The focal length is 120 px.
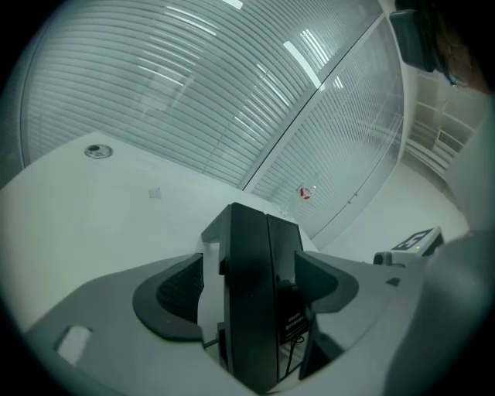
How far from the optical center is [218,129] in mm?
306

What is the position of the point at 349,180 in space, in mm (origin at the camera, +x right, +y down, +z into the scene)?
(794, -140, 739)

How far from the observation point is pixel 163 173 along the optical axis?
24.2 centimetres

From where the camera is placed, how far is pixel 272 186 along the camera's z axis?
0.522 m

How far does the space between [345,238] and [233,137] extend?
1959 mm

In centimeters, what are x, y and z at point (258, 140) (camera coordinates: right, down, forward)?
(3.5, -19.4, 36.9)

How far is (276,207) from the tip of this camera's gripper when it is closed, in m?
0.442

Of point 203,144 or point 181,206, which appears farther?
point 203,144

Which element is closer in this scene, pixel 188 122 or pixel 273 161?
pixel 188 122

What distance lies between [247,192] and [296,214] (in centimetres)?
45.5

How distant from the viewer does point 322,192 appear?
2.297 feet

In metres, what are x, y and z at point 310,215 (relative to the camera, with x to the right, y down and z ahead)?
(0.479, 0.131, 0.834)

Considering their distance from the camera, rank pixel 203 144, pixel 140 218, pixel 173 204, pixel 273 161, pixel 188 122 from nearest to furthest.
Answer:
pixel 140 218, pixel 173 204, pixel 188 122, pixel 203 144, pixel 273 161

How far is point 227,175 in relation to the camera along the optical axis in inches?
16.25

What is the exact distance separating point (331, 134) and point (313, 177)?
0.822 feet

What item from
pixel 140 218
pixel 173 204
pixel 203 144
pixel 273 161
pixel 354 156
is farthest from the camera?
pixel 354 156

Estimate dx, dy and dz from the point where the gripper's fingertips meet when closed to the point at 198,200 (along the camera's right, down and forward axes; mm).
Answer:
(-125, -46, 156)

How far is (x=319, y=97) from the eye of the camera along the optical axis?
0.293m

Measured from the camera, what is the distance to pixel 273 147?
373 mm

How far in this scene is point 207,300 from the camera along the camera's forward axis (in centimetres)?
11.7

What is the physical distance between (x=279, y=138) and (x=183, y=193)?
1.121 ft

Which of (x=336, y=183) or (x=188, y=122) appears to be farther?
(x=336, y=183)

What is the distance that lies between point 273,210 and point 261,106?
15.23 inches

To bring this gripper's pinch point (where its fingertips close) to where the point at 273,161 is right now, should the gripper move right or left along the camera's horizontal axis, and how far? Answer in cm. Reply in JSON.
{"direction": "right", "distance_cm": 9.3}

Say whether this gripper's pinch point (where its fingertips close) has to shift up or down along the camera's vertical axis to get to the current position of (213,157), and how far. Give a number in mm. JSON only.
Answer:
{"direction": "up", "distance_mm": 181}

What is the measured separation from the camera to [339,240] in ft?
4.638

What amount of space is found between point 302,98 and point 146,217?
53.1cm
